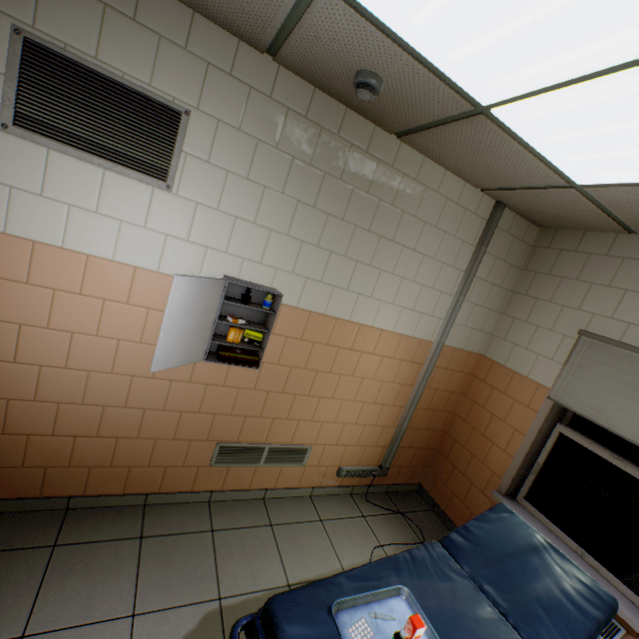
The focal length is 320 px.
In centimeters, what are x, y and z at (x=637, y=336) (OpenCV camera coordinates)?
(246, 14, 247)

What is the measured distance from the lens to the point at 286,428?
2865 mm

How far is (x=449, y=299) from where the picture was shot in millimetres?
3137

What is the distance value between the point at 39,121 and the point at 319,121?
1.55 meters

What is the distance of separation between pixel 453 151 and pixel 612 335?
1989 mm

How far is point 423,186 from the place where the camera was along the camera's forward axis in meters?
2.62

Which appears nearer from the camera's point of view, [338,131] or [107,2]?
[107,2]

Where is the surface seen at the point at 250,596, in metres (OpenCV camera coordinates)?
(-0.47, 1.88, 2.17)

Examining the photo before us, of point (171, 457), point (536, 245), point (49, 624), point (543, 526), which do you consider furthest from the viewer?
point (536, 245)

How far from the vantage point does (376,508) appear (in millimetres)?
3391

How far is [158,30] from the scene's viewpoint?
1.69m

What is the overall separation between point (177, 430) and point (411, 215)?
100 inches

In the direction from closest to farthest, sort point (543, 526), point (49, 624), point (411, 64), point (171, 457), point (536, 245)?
1. point (411, 64)
2. point (49, 624)
3. point (171, 457)
4. point (543, 526)
5. point (536, 245)

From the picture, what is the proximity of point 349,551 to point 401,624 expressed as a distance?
1400 mm

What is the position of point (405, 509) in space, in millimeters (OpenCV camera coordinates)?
(955, 2102, 3531)

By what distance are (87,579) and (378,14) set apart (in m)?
3.35

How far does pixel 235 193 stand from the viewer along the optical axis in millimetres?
2086

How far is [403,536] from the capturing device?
315cm

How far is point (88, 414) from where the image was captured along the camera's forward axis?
7.13ft

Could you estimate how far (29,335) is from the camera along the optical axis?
6.24ft

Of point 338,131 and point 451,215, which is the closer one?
point 338,131

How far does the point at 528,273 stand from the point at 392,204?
180 centimetres

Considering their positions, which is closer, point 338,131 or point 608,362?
point 338,131
